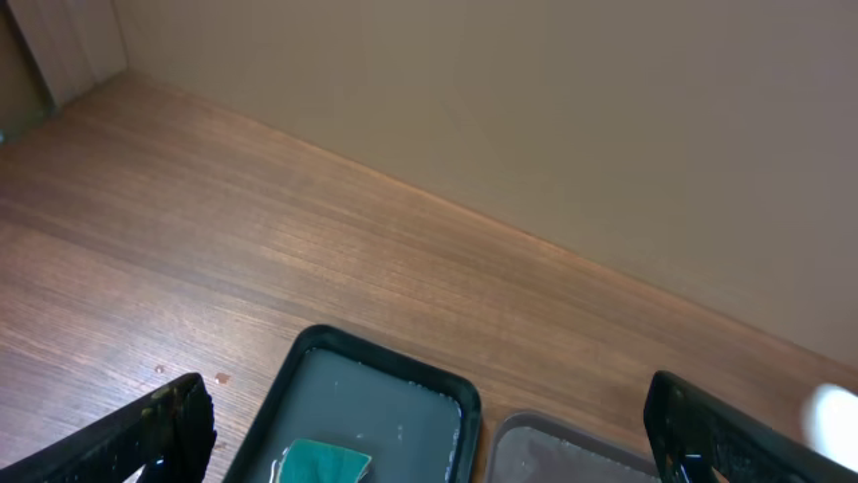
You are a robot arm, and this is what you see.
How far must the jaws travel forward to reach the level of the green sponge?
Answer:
16.7cm in the pointing direction.
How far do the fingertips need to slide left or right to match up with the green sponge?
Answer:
Roughly 9.1cm to the left.
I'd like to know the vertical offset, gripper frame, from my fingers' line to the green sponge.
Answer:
Looks like 24.4cm down.
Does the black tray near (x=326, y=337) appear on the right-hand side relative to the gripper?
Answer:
no
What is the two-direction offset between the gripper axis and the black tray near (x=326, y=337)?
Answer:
The gripper should go 10.3cm to the left and 20.5cm down.
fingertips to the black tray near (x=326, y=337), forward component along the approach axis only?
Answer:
27.8cm forward.
